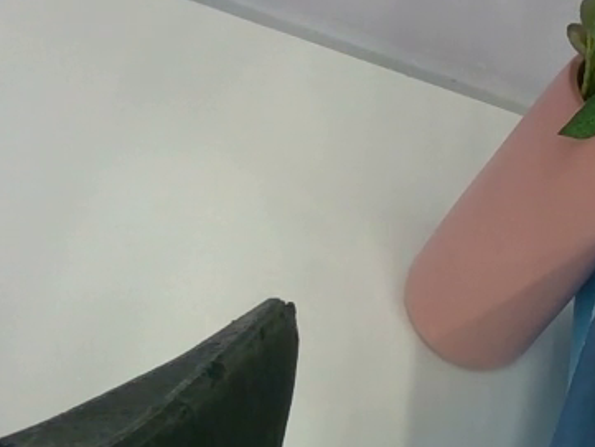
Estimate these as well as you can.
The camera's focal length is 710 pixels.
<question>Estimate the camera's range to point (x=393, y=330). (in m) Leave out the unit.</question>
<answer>0.586</answer>
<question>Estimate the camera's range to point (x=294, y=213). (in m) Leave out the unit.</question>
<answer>0.635</answer>
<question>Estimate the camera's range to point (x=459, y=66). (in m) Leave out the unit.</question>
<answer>0.768</answer>
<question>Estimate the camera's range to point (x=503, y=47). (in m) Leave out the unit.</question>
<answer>0.733</answer>
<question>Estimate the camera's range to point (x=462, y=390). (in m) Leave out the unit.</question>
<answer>0.565</answer>
